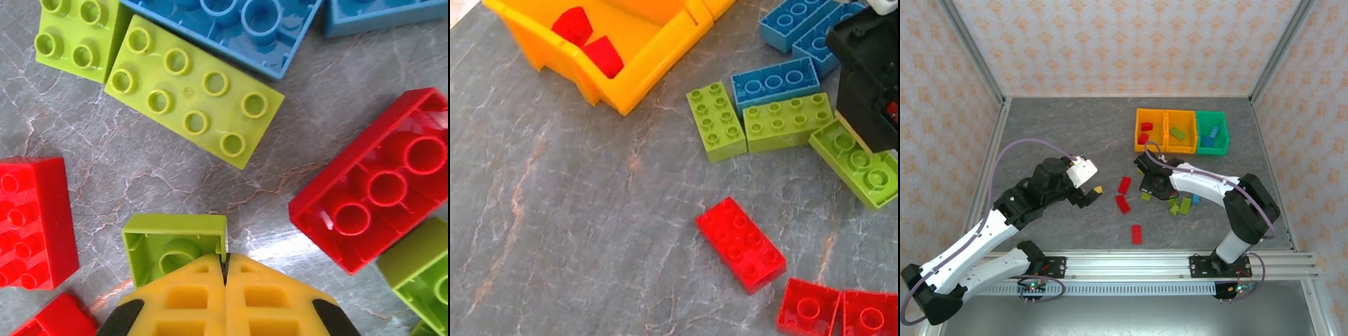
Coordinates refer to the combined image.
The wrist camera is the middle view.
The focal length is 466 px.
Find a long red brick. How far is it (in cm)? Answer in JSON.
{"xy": [742, 243], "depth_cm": 31.9}
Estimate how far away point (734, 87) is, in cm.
37.5
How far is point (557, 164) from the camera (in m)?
0.424
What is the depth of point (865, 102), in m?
0.227
